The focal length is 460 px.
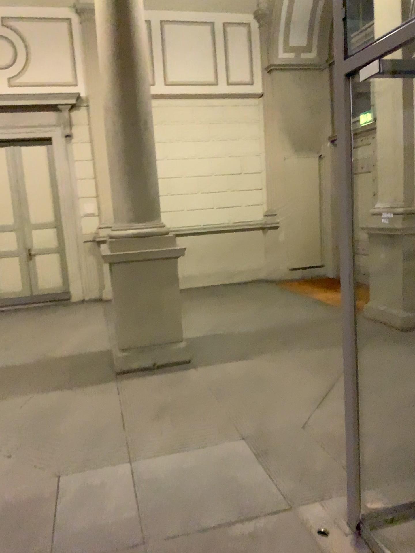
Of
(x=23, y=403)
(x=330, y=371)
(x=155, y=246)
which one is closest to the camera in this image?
(x=23, y=403)

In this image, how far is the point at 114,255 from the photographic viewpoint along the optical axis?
485 centimetres

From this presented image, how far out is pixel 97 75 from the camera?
4926 millimetres

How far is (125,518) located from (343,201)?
6.99ft

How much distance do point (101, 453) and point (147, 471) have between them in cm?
45

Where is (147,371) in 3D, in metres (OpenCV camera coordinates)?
(-0.64, 1.09, 4.96)

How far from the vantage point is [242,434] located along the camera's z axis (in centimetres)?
351

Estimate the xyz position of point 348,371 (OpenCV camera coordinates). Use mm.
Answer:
(707, 506, 2303)

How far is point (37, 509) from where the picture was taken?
9.12ft

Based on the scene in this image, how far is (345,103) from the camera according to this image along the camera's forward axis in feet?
7.04

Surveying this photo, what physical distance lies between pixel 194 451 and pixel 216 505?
2.07ft

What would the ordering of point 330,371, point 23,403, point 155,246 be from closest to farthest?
point 23,403 < point 330,371 < point 155,246

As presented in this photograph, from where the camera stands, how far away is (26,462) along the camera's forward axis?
3.33 m

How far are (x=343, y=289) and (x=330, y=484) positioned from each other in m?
1.40

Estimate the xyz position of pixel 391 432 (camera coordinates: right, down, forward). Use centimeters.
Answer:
(136, 119, 339)

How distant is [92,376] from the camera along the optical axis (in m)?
4.95

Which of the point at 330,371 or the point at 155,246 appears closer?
the point at 330,371

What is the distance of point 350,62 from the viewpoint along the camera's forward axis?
2039 mm

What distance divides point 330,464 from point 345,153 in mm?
2051

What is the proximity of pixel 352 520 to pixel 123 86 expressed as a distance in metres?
4.42

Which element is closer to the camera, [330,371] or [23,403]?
[23,403]

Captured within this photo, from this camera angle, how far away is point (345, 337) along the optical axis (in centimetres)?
225
